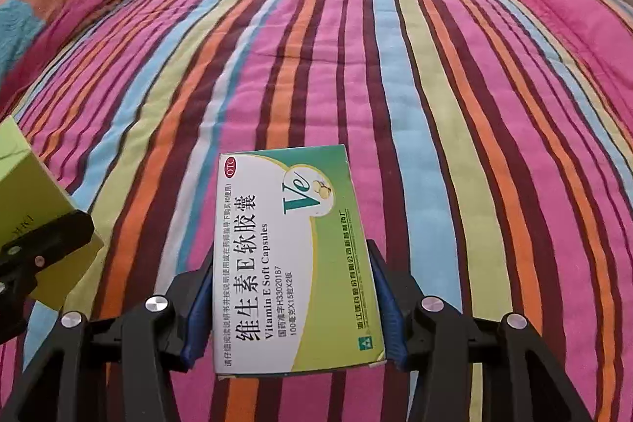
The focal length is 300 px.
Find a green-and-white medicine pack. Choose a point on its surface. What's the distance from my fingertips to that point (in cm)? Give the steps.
Where the fingertips would meet: pixel (297, 252), depth ≈ 12.9 cm
Green-and-white medicine pack: pixel (293, 281), depth ≈ 8.8 cm
Forward = object depth - fingertip depth = 8.8 - 12.9 = -4.1 cm
Right of the fingertips ≈ -0.1 cm
Down from the fingertips ≈ -0.2 cm
Straight-line distance = sqrt(forward^2 + right^2 + down^2) = sqrt((-4.1)^2 + (-0.1)^2 + (-0.2)^2) = 4.1 cm
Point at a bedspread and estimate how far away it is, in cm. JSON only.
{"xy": [511, 175], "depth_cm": 18.9}
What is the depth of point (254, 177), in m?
0.111
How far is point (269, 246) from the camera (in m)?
0.096
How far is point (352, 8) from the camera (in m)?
0.356
